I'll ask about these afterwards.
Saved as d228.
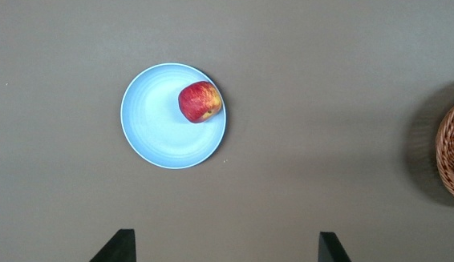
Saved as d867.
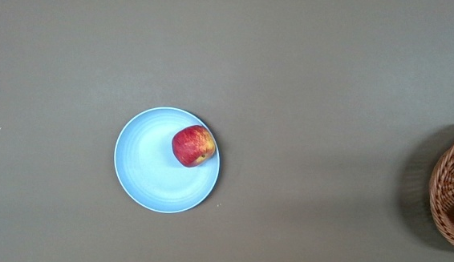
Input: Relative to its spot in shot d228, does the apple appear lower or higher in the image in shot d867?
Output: Lower.
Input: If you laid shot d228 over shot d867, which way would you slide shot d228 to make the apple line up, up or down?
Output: Down.
